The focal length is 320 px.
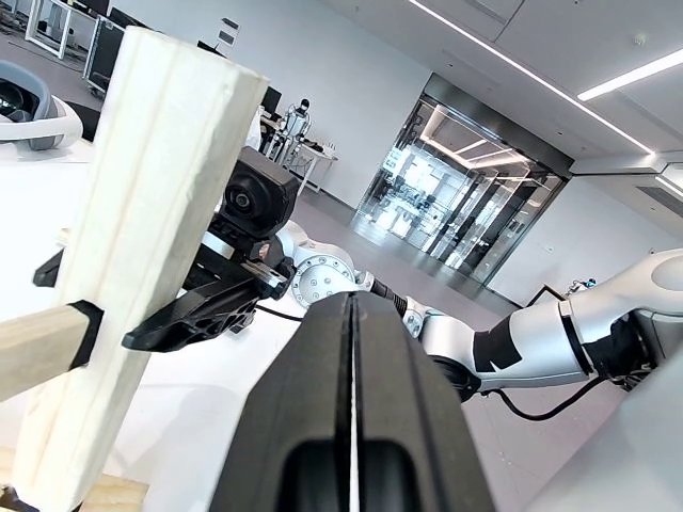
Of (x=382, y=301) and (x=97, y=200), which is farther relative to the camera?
(x=97, y=200)

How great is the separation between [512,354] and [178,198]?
315 millimetres

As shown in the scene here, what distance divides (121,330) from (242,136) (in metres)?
0.099

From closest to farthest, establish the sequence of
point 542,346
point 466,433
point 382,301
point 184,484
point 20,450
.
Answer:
point 466,433 < point 382,301 < point 20,450 < point 184,484 < point 542,346

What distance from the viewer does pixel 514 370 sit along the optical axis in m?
0.318

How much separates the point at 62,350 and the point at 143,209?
65 mm

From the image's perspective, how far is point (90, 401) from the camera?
0.490ft

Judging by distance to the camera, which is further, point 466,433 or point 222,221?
point 222,221

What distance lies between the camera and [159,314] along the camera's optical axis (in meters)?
0.148

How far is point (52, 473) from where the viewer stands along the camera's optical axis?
16.0 centimetres

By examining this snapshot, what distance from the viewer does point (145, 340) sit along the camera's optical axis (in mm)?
140

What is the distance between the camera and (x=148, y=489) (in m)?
0.224

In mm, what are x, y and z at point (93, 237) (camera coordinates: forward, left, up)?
(132, 104, 17)

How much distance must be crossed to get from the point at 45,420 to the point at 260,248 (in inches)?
5.55

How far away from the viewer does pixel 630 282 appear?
0.284 m

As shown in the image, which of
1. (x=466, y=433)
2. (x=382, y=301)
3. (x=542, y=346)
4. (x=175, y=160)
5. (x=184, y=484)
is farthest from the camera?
(x=542, y=346)

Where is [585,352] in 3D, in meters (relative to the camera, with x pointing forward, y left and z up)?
(0.289, -0.211, -0.065)

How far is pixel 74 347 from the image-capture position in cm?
13.3

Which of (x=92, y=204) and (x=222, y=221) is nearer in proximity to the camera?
(x=92, y=204)

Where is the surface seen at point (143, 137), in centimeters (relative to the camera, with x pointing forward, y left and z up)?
(12.0, 7.6, 5.3)

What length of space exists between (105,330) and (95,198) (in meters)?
0.056

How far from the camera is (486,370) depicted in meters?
0.331

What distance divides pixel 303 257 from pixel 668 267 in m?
0.304
